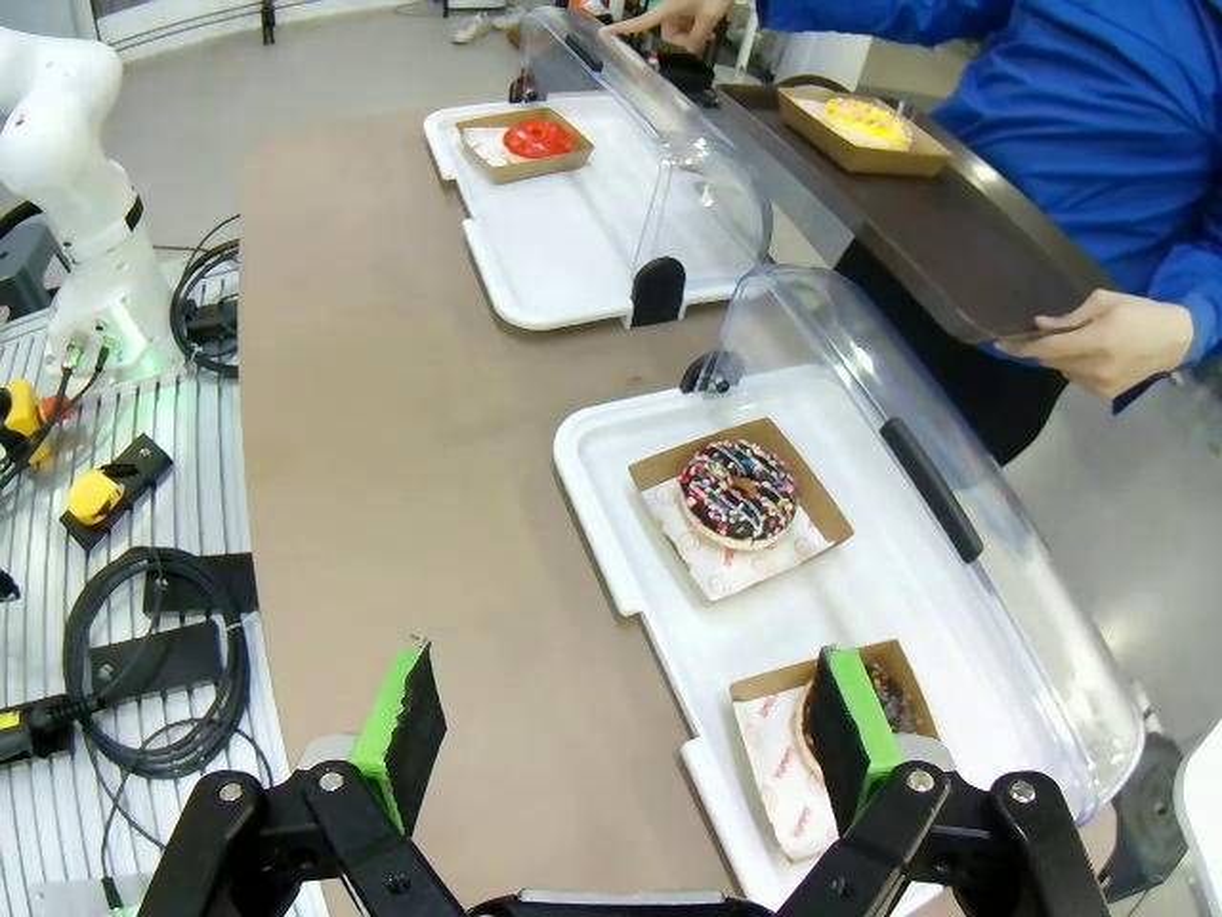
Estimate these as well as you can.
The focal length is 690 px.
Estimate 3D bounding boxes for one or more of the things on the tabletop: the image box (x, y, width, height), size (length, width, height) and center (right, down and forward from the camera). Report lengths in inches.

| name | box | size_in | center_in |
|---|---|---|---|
| white plastic tray | [554, 367, 515, 540] | [16.8, 11.7, 1.1] | [6.3, 4.4, 20.0] |

